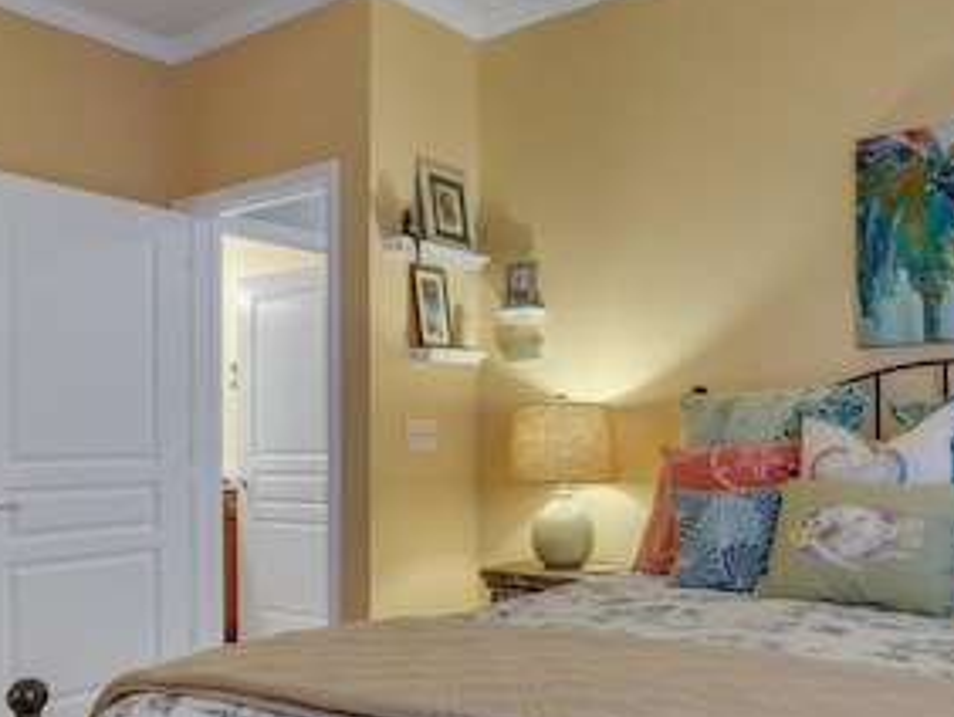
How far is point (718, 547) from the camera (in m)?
2.312
